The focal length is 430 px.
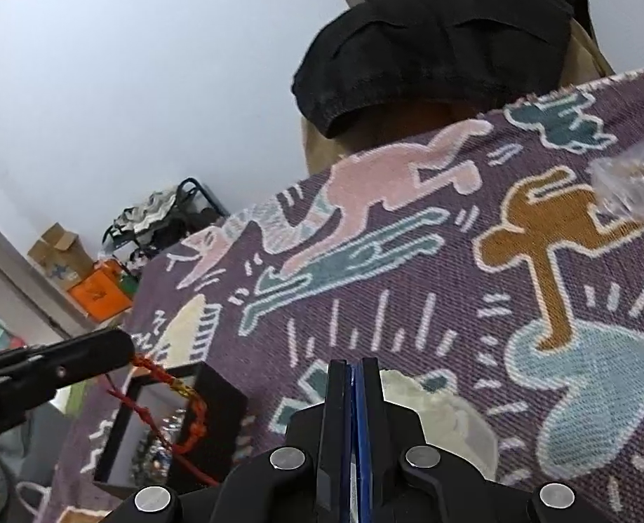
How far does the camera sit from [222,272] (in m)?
0.554

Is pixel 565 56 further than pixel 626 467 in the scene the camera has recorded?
Yes

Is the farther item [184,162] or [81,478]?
[184,162]

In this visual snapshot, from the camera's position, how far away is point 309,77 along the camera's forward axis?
0.681 m

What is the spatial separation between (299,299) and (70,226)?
2444mm

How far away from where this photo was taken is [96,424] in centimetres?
45.0

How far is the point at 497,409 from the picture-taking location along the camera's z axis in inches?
9.39

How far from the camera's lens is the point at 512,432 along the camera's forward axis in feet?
0.728

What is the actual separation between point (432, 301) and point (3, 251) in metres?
2.894

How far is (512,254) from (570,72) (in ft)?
1.192

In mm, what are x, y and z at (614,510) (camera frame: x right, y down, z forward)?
(146, 127, 154)

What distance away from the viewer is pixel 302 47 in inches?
61.84

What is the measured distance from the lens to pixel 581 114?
37.9 cm

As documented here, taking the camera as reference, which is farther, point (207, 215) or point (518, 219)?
point (207, 215)

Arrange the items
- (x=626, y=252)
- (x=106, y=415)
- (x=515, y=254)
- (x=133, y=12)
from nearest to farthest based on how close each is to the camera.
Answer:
(x=626, y=252) → (x=515, y=254) → (x=106, y=415) → (x=133, y=12)

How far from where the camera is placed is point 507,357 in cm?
25.9

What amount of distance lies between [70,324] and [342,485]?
3.129 m

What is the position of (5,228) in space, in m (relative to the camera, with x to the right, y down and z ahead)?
(-2.195, -0.224, 2.395)

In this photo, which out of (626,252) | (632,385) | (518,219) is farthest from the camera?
(518,219)

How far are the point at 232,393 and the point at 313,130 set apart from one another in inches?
19.26

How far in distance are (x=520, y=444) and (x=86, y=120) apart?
2232 mm

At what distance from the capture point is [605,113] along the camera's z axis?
35.8cm

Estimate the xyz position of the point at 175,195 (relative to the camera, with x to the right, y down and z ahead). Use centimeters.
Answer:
(-69.7, -30.8, 195.0)
